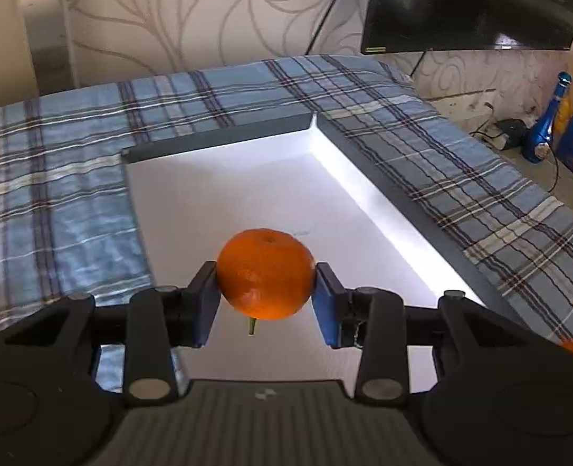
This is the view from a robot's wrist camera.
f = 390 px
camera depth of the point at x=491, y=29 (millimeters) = 700
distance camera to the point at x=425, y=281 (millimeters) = 261
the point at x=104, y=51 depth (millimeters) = 475
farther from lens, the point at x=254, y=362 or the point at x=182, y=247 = point at x=182, y=247
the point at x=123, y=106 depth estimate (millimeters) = 371
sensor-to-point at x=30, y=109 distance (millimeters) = 331
